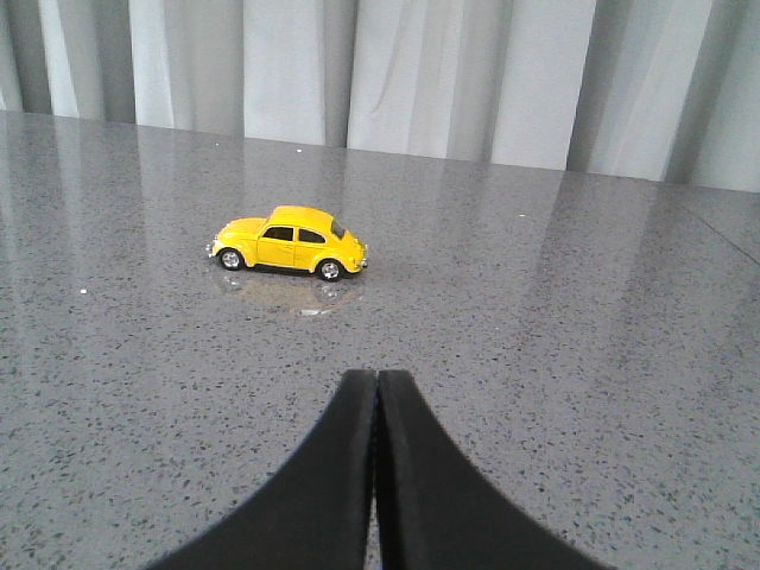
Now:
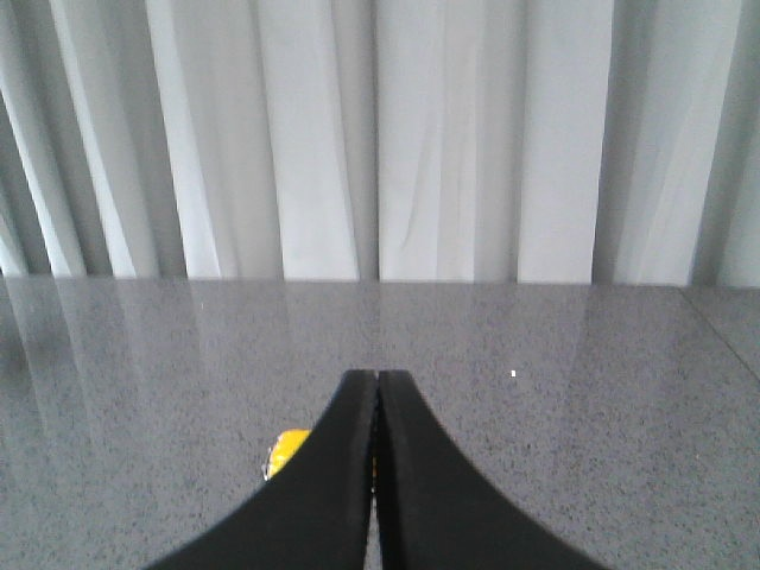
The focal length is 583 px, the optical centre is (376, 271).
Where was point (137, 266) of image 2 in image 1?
[80, 105]
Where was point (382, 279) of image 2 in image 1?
[350, 146]
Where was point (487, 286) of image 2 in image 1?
[459, 163]
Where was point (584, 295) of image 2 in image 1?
[558, 182]
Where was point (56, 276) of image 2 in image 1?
out of view
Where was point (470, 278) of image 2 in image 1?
[443, 153]
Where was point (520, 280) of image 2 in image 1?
[494, 160]
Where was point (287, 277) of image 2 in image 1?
[247, 133]
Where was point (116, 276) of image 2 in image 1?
[56, 113]
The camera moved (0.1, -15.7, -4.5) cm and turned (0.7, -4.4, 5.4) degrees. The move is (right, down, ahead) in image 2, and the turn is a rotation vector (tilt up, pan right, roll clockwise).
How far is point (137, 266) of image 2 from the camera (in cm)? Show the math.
In image 1: (80, 105)
Lens distortion: small
Without the rotation = (80, 105) rotated by (-0.7, 4.4, -5.4) degrees = (122, 144)
Disparity in y = 144 - 266 = -122 px
Pixels from centre = 144 - 271 = -127 px
Depth = (focal length × move down - pixels from centre × move ahead) / disparity = (583 × (-15.7) - (-127) × (-4.5)) / (-122) = (-9153.1 - 571.5) / (-122) = -9724.6 / (-122) = 79.7 cm
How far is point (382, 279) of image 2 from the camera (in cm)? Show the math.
In image 1: (350, 146)
Lens distortion: small
Without the rotation = (350, 146) rotated by (-0.7, 4.4, -5.4) degrees = (383, 154)
Disparity in y = 154 - 279 = -125 px
Pixels from centre = 154 - 271 = -117 px
Depth = (focal length × move down - pixels from centre × move ahead) / disparity = (583 × (-15.7) - (-117) × (-4.5)) / (-125) = (-9153.1 - 526.5) / (-125) = -9679.6 / (-125) = 77.4 cm
